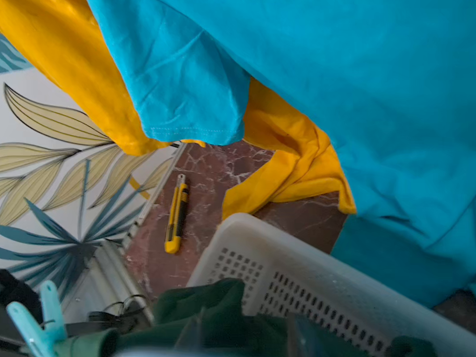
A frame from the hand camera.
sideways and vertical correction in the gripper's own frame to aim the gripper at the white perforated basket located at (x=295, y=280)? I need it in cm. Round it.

right by 7, down by 24

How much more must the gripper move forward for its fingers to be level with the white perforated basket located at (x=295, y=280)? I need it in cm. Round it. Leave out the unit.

24

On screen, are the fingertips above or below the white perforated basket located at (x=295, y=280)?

below

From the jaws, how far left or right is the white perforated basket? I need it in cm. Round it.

right by 7

